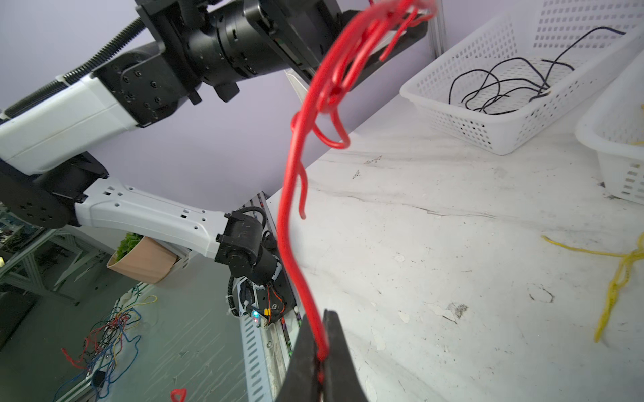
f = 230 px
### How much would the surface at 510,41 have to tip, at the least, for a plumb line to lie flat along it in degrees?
11

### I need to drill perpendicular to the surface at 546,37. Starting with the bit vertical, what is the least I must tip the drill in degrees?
77

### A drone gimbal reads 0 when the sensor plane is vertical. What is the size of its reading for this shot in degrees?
38

